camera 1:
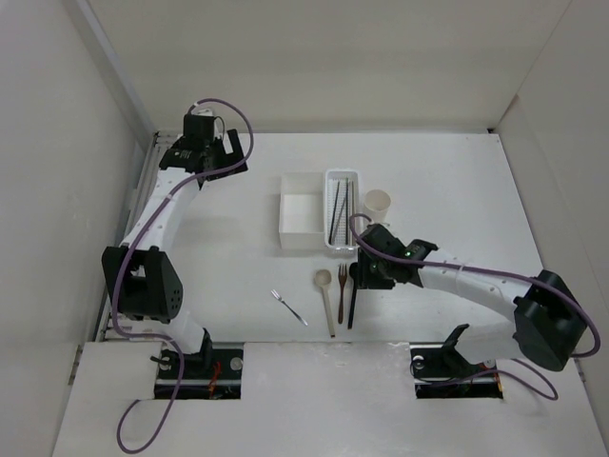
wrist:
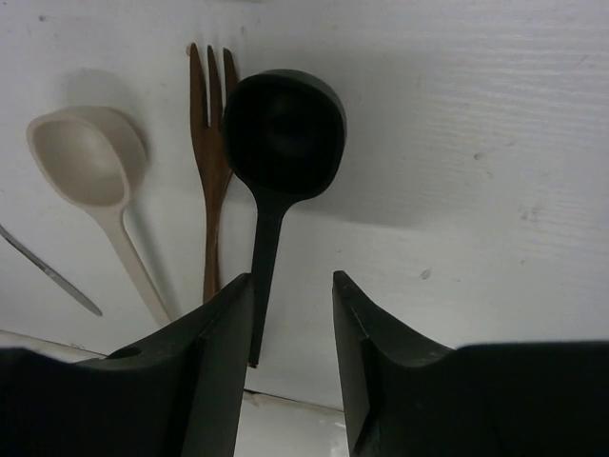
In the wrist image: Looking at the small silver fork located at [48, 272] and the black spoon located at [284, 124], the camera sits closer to the black spoon.
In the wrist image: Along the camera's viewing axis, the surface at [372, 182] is 16 cm out.
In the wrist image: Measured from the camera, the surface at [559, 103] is 13 cm away.
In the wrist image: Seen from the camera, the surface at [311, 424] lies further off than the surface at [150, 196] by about 6 cm.
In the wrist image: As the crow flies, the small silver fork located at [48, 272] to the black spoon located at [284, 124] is 20 cm.
